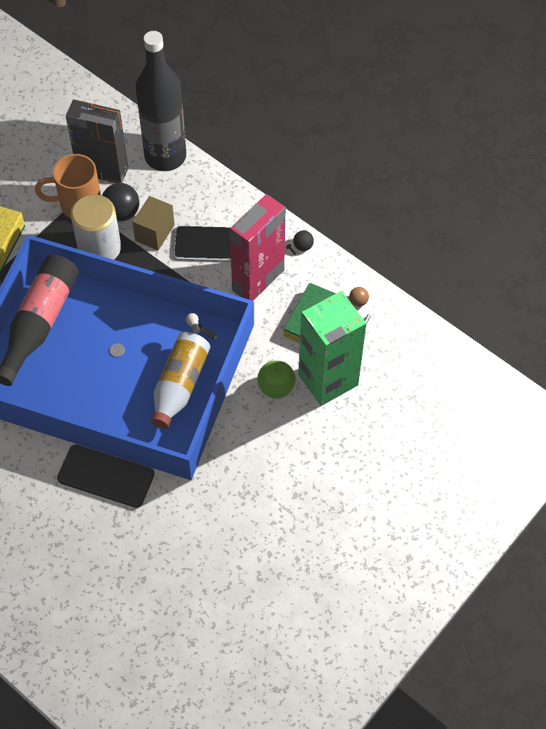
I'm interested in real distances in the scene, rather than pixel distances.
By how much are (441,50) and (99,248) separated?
1483mm

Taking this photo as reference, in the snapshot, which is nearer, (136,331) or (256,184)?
(136,331)

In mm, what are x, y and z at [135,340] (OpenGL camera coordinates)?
(-228, 39, -2212)

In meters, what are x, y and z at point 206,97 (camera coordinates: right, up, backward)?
(-0.165, 0.661, -3.309)

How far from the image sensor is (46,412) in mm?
2066

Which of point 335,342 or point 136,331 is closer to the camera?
point 335,342

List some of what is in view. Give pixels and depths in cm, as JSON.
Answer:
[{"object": "ball", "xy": [123, 200], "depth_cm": 227.8}, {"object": "coin", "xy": [116, 349], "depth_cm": 220.1}]

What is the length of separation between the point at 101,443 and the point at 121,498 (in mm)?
92

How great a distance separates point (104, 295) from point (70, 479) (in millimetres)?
343

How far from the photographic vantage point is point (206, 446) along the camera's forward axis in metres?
2.124

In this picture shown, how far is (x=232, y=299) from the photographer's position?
7.116 feet

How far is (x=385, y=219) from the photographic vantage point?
10.287 ft

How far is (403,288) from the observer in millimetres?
3044

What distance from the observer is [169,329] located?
7.290ft

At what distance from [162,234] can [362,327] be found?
461 mm

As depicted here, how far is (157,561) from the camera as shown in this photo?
79.93 inches

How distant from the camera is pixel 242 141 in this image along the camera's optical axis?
3.244m

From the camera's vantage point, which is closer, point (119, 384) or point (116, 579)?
point (116, 579)
